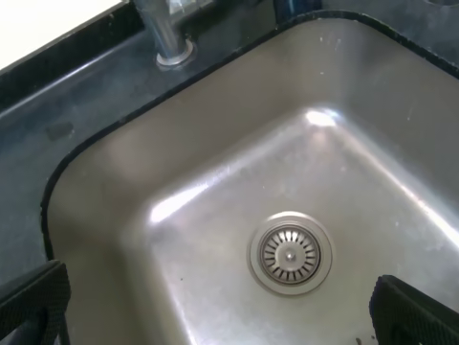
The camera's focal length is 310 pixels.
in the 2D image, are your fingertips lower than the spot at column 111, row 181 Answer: yep
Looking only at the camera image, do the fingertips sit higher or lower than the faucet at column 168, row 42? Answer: lower
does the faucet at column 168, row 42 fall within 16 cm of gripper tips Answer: nope
